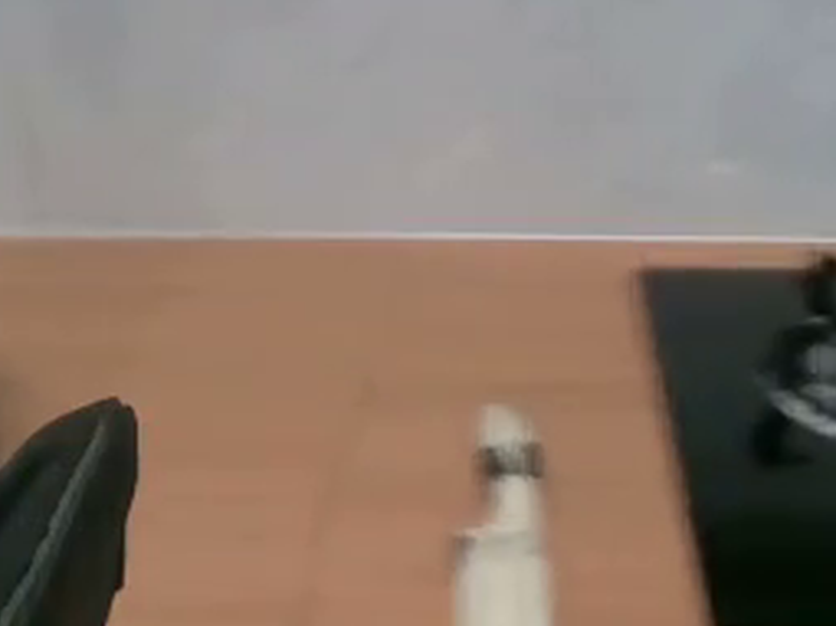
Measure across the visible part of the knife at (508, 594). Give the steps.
True size ≈ 4.8 cm
Endpoints: (454, 594), (552, 594)
Size in pixels = 552 - 454 = 98 px
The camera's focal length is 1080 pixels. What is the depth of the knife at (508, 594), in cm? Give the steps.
Depth = focal length * true size / size in pixels = 1080 * 4.8 / 98 = 52.9 cm
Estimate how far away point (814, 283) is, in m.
0.80
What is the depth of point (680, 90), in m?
0.86
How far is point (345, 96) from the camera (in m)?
0.86
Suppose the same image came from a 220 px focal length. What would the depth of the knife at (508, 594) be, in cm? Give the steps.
Depth = focal length * true size / size in pixels = 220 * 4.8 / 98 = 10.8 cm
